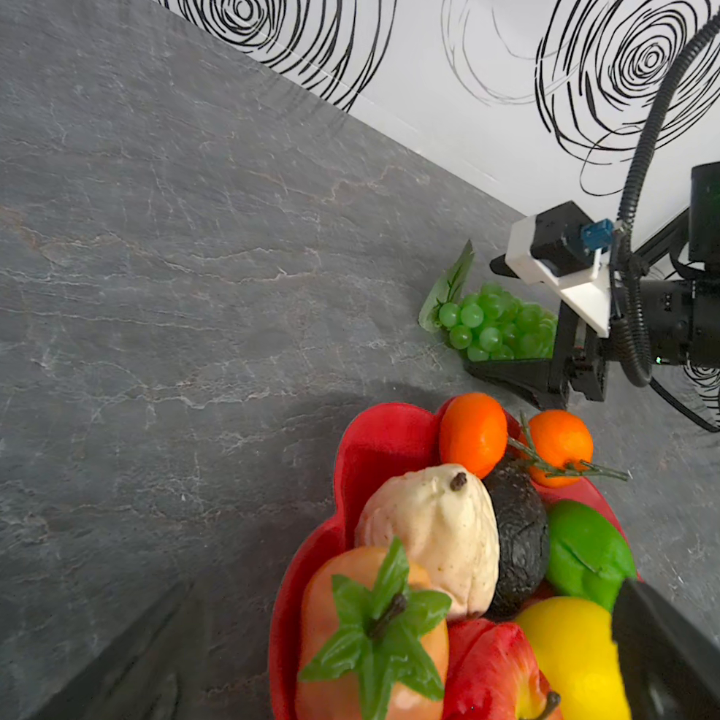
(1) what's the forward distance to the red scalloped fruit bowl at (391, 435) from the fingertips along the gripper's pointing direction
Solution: 13.9cm
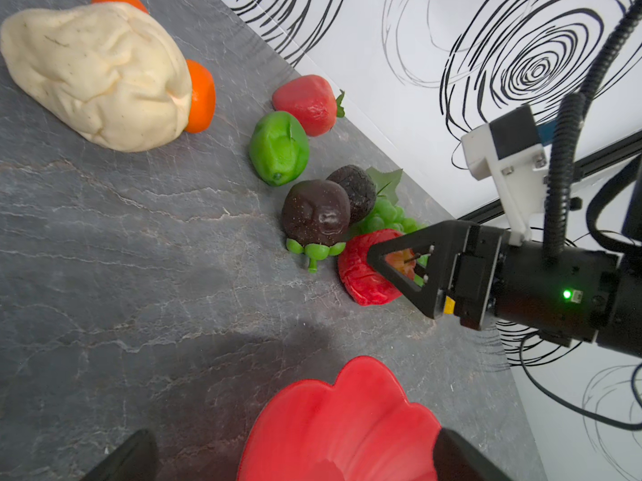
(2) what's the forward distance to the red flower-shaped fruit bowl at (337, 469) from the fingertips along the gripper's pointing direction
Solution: 7.7cm
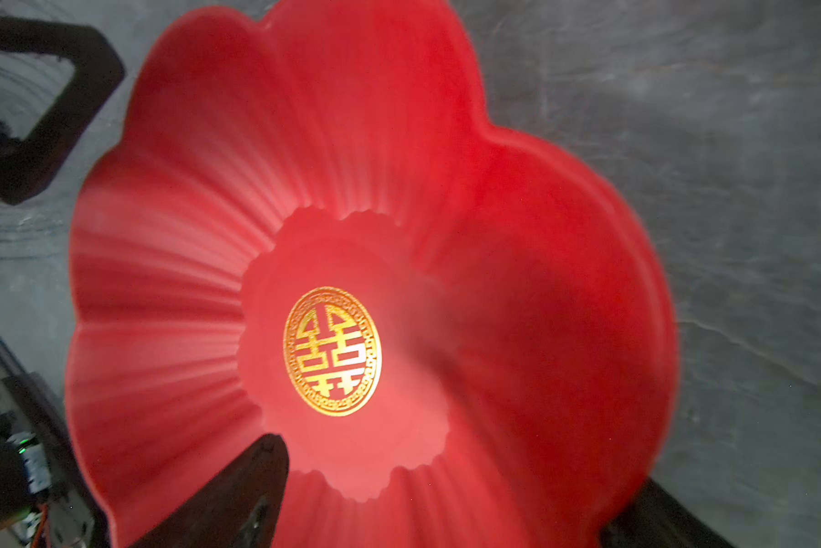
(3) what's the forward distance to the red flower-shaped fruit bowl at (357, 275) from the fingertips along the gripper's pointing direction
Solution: 6.8cm
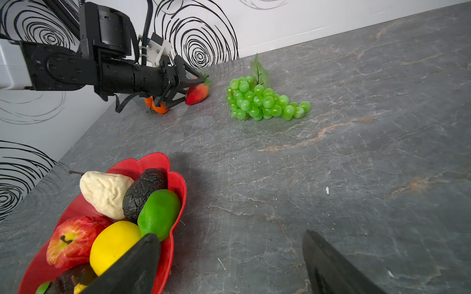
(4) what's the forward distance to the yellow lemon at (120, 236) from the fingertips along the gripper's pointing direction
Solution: 7.1cm
